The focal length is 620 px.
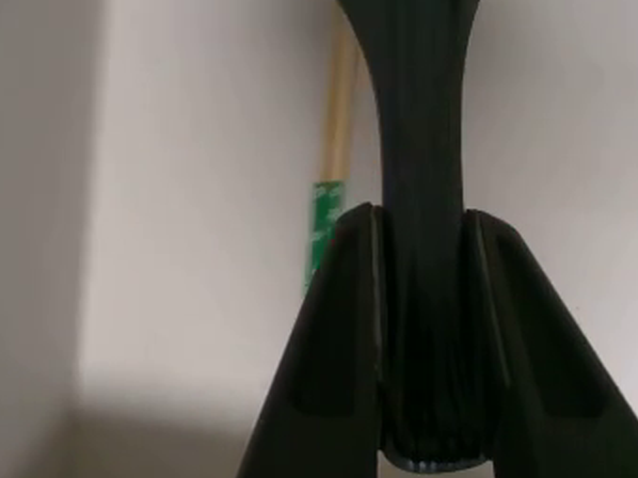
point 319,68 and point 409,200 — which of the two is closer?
point 409,200

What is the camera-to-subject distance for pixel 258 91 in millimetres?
318

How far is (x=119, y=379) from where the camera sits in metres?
0.333

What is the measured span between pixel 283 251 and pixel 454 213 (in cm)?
20.1

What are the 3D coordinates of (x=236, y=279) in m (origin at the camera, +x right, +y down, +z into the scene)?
(-0.042, 0.021, 0.323)

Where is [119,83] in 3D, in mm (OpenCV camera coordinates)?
(-101, -79, 325)

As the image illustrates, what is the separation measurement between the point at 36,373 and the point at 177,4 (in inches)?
7.67

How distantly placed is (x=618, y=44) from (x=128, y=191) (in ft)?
0.836

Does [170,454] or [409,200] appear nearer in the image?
[409,200]

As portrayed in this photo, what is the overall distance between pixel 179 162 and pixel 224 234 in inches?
1.72

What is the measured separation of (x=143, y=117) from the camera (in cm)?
32.7

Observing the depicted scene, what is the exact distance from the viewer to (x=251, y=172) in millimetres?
322

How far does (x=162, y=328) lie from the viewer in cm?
32.8

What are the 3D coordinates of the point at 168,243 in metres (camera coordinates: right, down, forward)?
(-0.077, 0.002, 0.328)

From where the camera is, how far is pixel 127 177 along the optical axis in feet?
1.080

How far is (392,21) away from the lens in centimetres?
14.7

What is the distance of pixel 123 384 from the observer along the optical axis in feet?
1.090

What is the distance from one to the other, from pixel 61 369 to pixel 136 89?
0.487 ft

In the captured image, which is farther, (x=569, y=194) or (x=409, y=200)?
(x=569, y=194)

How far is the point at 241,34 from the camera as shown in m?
0.317

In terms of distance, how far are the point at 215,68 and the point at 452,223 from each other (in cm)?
22.8
